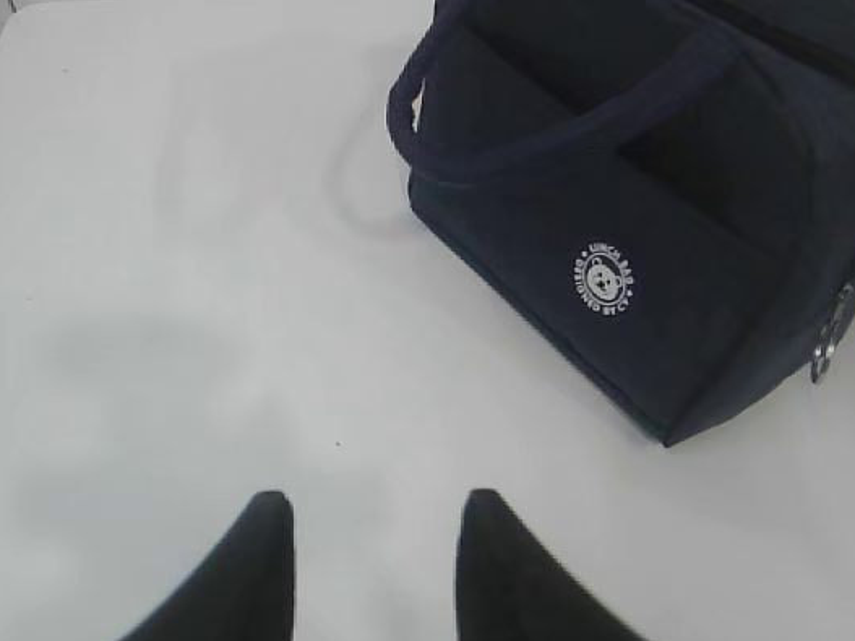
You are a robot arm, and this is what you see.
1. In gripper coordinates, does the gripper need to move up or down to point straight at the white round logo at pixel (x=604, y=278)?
down
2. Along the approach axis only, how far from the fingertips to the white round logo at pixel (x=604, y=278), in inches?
~10.1 in
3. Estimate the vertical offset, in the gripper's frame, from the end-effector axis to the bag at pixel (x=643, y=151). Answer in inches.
1.2 in up
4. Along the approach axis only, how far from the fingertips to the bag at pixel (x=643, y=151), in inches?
~8.9 in
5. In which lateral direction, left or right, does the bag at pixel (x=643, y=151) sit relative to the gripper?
right
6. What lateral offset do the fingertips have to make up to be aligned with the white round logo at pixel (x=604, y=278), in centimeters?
10.8 cm to the right
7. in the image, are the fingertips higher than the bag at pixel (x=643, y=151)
no
